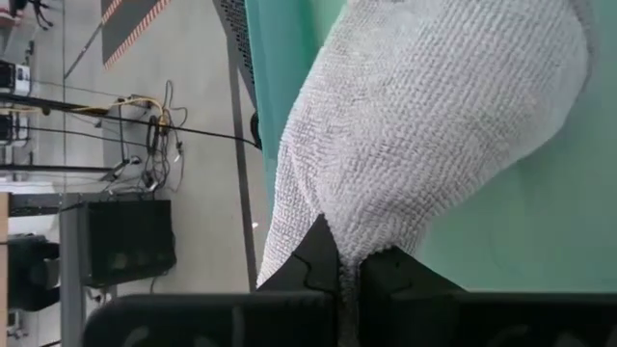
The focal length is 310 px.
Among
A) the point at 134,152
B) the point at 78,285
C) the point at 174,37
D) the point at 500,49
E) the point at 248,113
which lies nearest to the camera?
the point at 500,49

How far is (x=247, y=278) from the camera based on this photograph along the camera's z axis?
1.564 meters

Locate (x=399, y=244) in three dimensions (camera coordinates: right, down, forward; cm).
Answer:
(2.5, 1.9, 8.8)

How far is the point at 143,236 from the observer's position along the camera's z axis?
1926 millimetres

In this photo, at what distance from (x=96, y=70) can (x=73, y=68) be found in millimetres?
655

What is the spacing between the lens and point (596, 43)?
13.5 centimetres

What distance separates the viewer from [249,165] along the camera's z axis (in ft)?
5.180

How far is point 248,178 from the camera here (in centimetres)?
158.2

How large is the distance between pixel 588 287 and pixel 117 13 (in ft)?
11.782

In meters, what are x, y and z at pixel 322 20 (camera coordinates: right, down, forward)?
(0.009, -0.117, 0.233)

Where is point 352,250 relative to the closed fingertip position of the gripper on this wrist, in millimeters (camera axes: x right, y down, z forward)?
(1, 0, -28)

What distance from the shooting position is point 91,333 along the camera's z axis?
0.119 ft

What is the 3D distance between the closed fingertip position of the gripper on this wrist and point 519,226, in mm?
101

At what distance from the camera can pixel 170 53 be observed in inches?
85.11

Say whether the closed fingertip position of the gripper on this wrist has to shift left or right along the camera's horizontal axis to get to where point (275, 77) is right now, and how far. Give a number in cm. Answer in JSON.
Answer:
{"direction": "left", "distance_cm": 3.3}

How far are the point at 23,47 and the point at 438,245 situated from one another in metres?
5.998

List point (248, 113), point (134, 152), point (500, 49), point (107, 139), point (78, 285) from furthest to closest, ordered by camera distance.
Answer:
point (107, 139)
point (134, 152)
point (78, 285)
point (248, 113)
point (500, 49)

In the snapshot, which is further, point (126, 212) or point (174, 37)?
point (174, 37)

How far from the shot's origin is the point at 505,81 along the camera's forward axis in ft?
0.304

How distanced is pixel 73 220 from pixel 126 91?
4.296 feet

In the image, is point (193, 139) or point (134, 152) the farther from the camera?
point (134, 152)

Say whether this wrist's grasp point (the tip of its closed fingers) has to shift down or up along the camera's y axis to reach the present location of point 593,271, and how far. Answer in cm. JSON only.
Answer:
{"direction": "down", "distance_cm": 2.2}

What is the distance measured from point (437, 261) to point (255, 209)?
140.9 centimetres

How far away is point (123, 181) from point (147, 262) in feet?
2.691

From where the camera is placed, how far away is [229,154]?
1.691 m

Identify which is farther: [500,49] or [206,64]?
[206,64]

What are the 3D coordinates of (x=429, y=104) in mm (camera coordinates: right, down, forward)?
(35, -21, 91)
